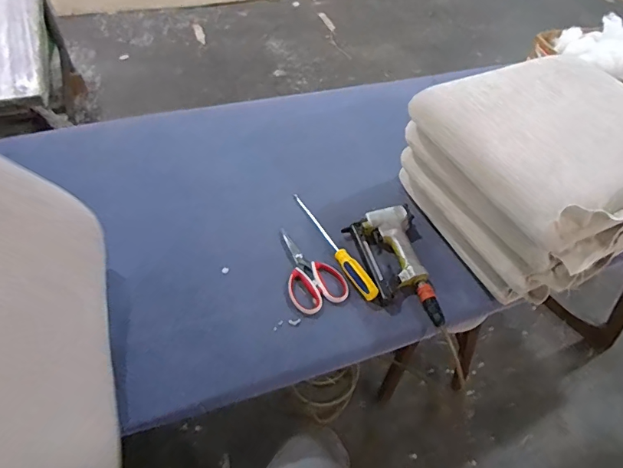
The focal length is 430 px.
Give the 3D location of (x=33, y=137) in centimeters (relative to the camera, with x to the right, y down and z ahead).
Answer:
(-62.1, -21.6, 101.6)

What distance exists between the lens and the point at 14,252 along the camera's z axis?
53.8 cm

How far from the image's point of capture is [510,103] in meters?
0.711

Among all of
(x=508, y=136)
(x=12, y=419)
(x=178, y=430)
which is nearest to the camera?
(x=12, y=419)

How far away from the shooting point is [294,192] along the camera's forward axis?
3.112ft

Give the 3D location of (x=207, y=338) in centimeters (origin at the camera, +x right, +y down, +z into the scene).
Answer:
(-16.3, 16.5, 69.2)

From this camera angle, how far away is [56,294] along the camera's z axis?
564 mm

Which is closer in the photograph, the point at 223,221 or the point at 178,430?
the point at 223,221

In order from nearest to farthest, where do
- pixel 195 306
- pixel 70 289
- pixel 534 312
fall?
pixel 70 289 → pixel 195 306 → pixel 534 312

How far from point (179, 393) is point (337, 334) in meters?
0.252

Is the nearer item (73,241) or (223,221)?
(73,241)

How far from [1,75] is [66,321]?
1.231 m

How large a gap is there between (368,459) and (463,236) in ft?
2.731

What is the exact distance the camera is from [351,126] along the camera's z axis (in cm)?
109.4

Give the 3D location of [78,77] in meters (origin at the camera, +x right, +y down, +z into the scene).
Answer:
(-1.253, -0.844, 2.428)

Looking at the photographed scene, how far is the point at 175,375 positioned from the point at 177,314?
0.104 m

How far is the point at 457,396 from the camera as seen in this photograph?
4.424 ft

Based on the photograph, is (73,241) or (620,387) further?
(620,387)

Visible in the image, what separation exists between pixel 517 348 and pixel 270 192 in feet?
3.507

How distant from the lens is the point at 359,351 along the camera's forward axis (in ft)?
2.298

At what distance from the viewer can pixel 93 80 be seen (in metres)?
2.548

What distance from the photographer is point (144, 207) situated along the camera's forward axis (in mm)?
890

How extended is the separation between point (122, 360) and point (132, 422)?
9.5 centimetres
